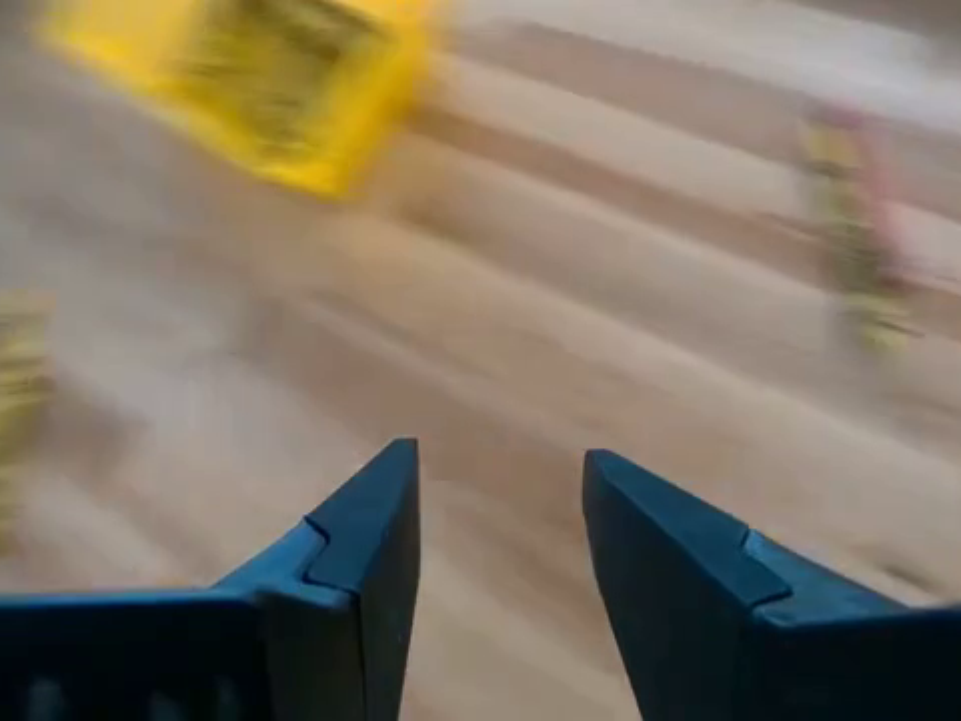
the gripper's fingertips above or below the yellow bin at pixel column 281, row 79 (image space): Below.
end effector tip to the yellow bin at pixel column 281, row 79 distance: 27.6 cm.
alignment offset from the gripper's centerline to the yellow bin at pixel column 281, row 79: 9.7 cm to the left, then 7.4 cm up.
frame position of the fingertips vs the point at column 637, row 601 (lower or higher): Higher.
